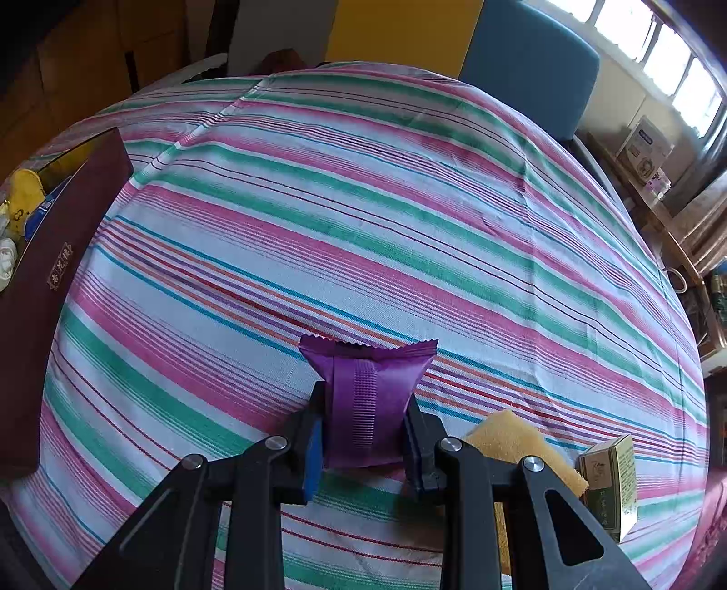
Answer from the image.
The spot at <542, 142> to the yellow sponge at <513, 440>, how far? About 33.6 centimeters.
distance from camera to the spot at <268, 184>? About 17.8 centimeters.
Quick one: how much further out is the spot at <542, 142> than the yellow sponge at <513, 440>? About 12.6 centimeters.
